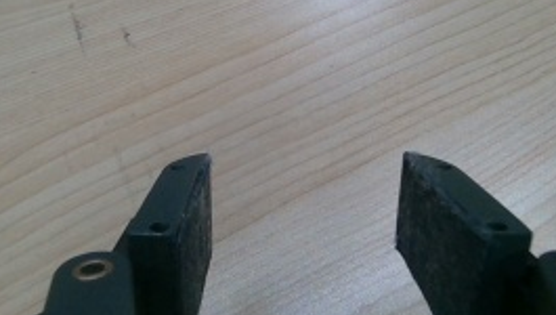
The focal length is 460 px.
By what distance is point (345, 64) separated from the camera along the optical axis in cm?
19.3

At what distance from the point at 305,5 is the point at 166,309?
17.4cm

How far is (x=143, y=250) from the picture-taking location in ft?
0.24

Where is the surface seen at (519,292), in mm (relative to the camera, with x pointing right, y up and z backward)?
(38, -21, -72)

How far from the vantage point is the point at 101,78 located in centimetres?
19.6

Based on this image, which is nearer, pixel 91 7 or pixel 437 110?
pixel 437 110

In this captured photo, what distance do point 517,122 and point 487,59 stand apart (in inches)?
1.30

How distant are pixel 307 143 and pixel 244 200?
0.03 meters

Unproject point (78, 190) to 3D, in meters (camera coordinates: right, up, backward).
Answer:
(-0.074, -0.012, -0.165)

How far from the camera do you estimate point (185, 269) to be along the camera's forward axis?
7.8 cm

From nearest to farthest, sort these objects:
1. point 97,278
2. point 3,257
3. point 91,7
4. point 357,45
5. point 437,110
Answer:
point 97,278 < point 3,257 < point 437,110 < point 357,45 < point 91,7

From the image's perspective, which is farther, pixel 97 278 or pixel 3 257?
pixel 3 257

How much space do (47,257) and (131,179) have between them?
39 millimetres

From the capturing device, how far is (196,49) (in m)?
0.20

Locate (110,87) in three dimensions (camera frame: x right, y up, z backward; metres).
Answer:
(-0.072, 0.030, -0.193)

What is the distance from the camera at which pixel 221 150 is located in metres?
0.17

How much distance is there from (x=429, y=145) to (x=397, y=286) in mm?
55

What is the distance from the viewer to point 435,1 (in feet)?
0.70

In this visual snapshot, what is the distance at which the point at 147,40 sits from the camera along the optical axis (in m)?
0.21

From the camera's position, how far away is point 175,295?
0.07 metres

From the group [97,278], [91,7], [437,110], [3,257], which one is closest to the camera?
[97,278]

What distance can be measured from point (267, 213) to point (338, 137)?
0.133 feet

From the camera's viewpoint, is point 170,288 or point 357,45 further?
point 357,45
